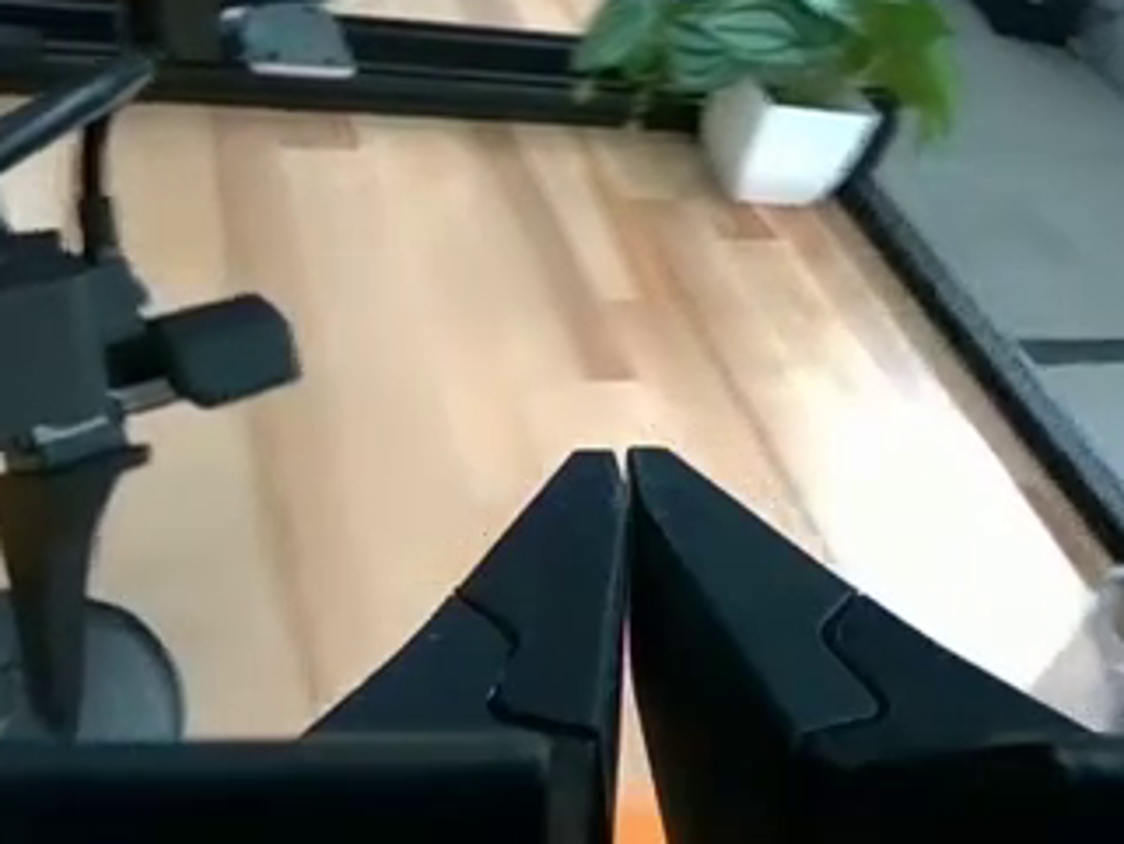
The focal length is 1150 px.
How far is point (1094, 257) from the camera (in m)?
2.502
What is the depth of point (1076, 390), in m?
2.107
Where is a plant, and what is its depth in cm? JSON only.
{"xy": [817, 26], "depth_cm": 56.0}
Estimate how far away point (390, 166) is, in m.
0.583
